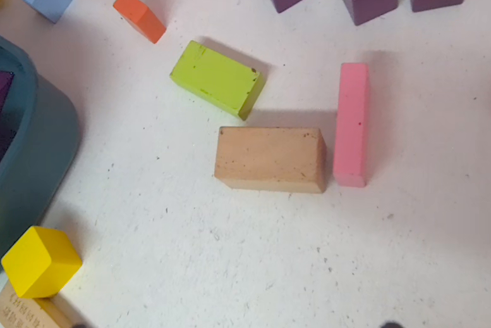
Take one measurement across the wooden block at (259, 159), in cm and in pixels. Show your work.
Real span ≈ 6.4 cm
Edge pixels: (215, 159), (326, 160)
Apparent span = sqrt((326 - 215)^2 + (160 - 159)^2) = 111 px
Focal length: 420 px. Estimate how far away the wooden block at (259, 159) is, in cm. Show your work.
Depth = focal length * real span / apparent span = 420 * 6.4 / 111 = 24.2 cm
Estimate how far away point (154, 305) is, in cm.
26.5
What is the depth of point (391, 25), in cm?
27.7
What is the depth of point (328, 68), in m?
0.282
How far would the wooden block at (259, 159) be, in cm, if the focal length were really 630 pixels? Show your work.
Depth = focal length * real span / apparent span = 630 * 6.4 / 111 = 36.3 cm
